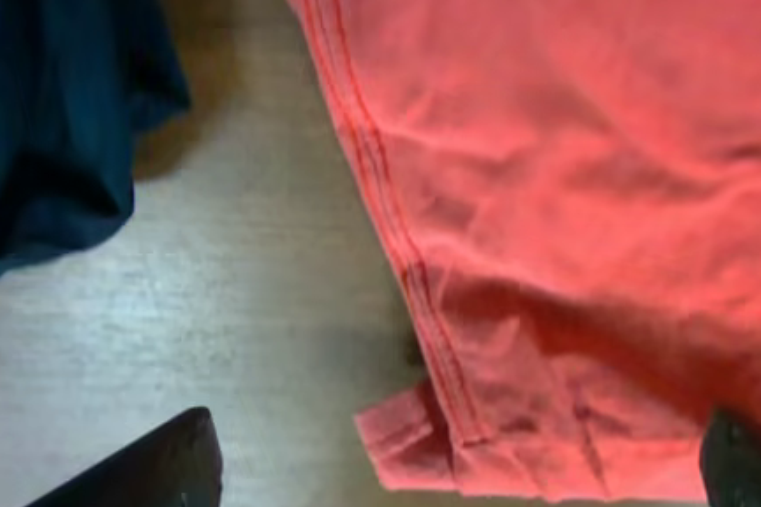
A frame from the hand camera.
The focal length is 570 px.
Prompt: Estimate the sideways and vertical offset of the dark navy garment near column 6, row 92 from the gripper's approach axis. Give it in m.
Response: 0.107 metres to the left, 0.044 metres up

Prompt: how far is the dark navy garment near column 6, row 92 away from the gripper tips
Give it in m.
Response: 0.132 metres

